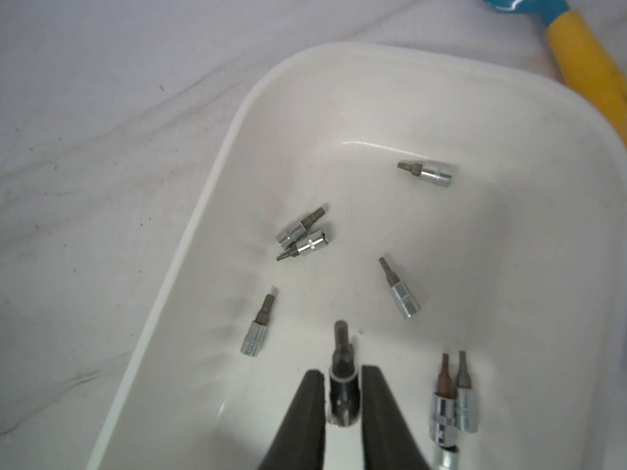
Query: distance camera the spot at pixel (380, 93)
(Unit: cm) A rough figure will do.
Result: 14 cm
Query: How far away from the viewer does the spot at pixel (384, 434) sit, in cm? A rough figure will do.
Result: 7 cm
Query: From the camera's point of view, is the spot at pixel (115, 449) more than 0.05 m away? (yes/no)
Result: yes
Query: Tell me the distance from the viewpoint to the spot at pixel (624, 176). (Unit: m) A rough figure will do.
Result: 0.09 m
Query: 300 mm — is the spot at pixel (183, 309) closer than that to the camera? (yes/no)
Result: yes
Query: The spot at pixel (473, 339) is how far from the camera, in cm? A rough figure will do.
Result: 14 cm
